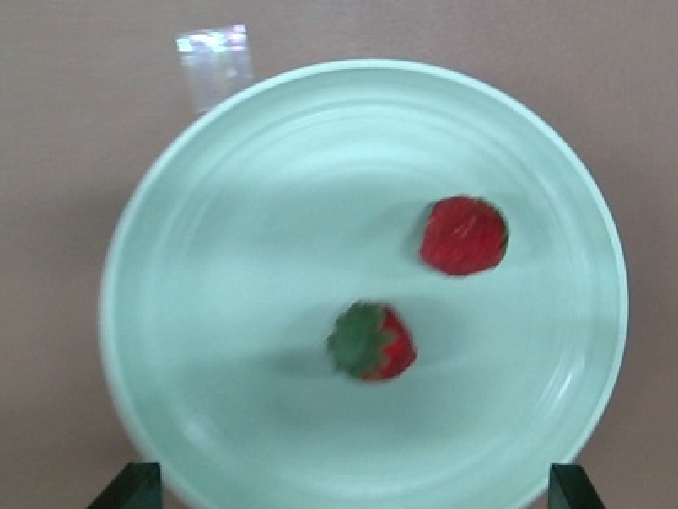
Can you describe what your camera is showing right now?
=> A round, pale green dish holding two red fruits with green leaves sits on a brownish surface, with a small piece of shiny clear material near its rim and the dark tips of my gripper at the bottom edge.
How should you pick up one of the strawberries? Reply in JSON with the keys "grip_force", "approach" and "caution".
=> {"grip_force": "very light", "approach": "come down from above and close the fingers slowly on both sides of the fruit", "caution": "it may be soft, so avoid squeezing or bruising it"}
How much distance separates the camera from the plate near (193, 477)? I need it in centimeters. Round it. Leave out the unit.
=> 26
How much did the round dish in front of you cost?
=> I can't tell from the image.
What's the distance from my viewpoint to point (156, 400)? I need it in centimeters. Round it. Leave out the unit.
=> 26
